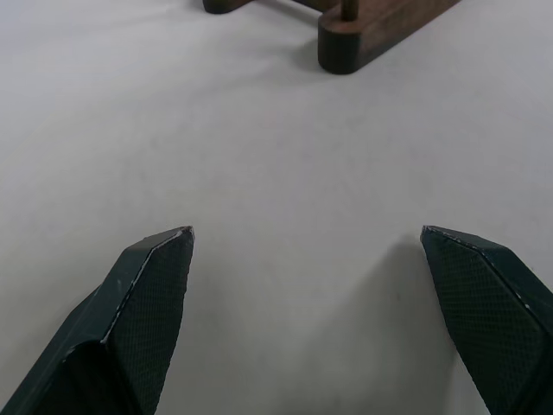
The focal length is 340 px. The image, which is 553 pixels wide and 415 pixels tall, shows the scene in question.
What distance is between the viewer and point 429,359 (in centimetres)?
8.7

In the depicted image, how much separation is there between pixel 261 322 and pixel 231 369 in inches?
0.56

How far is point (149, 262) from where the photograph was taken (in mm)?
71

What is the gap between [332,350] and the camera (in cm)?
8.9

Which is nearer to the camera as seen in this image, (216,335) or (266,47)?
(216,335)

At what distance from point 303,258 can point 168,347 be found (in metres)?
0.046

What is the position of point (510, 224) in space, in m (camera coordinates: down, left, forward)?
(0.005, -0.074, 0.107)

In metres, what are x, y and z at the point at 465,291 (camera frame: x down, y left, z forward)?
(0.019, -0.044, 0.078)

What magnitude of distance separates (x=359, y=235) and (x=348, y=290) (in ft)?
0.061

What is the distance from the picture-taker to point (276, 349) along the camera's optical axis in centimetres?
9.1

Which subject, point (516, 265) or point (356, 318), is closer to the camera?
point (516, 265)

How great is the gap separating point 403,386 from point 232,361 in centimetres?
4.4

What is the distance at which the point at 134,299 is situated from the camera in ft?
0.209

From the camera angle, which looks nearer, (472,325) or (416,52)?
(472,325)

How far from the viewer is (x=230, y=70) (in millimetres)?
168

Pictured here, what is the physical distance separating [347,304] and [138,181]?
0.089m

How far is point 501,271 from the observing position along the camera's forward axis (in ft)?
0.222

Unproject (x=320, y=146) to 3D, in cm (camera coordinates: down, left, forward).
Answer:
(-2.4, -1.7, 13.3)

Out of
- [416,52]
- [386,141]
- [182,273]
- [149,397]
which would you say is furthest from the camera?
[416,52]

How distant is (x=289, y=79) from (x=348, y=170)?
0.207ft

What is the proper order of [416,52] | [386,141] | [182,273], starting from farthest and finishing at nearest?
[416,52] → [386,141] → [182,273]

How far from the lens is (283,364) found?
8.8 centimetres

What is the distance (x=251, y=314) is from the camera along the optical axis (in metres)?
0.097
